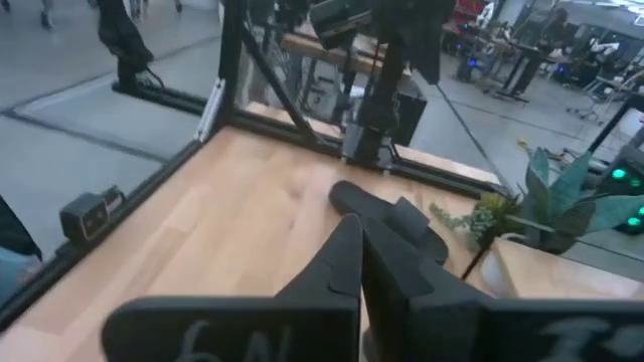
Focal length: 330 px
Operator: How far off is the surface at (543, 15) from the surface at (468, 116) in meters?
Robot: approx. 1.62 meters
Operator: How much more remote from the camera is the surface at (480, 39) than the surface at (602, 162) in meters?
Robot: approx. 1.33 meters
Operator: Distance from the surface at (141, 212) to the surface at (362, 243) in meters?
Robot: approx. 0.49 meters
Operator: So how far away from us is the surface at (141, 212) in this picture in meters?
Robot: approx. 0.49 meters
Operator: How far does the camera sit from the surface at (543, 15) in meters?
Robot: approx. 4.21 meters
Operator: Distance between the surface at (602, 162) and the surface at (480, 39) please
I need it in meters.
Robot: approx. 2.29 meters
